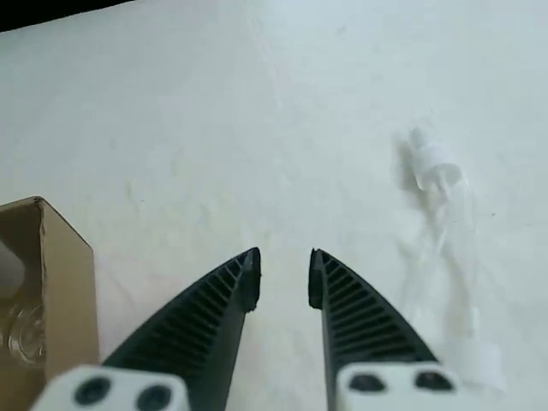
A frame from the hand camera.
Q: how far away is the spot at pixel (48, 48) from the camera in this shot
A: 0.328 m
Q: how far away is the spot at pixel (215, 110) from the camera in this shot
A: 0.277 m
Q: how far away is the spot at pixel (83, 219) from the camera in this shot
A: 0.230 m
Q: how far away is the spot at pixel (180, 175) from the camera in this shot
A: 0.245 m
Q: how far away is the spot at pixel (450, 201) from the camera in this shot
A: 0.226 m
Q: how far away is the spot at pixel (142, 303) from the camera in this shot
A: 0.200 m
